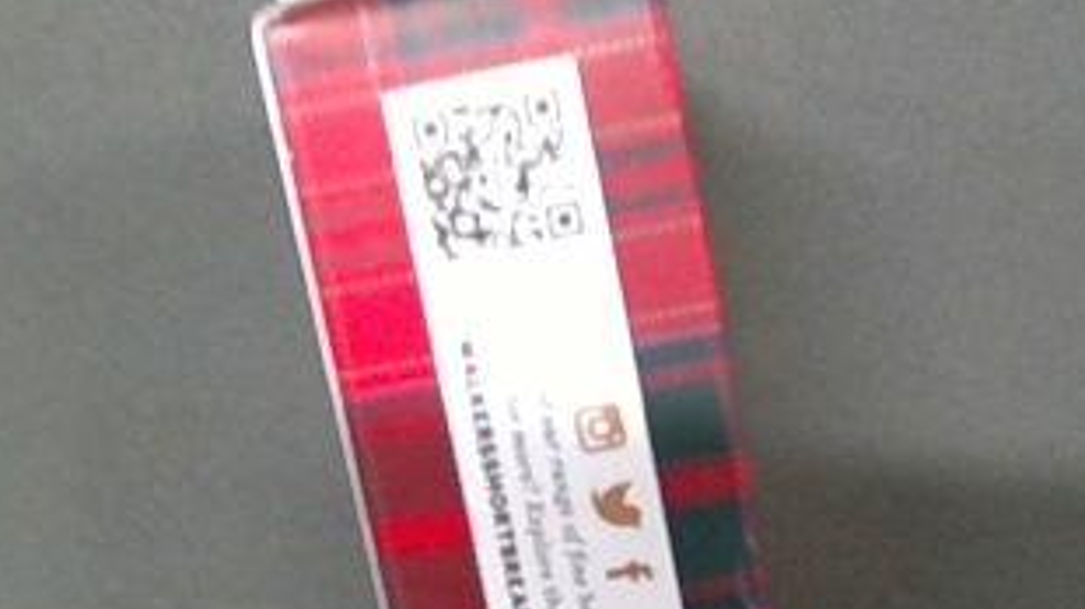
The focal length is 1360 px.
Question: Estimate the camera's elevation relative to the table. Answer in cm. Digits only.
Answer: 23.1

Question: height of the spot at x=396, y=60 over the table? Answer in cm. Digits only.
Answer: 9.9

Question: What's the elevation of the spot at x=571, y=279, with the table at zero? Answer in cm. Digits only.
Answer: 9.7

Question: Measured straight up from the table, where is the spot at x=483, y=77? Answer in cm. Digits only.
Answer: 9.8

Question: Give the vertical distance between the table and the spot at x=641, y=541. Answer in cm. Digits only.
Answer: 9.5

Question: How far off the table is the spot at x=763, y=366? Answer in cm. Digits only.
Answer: 0.0

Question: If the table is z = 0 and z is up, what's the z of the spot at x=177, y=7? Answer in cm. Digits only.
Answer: 0.0

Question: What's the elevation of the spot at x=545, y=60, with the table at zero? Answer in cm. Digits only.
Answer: 9.8

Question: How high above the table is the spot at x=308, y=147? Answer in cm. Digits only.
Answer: 9.8

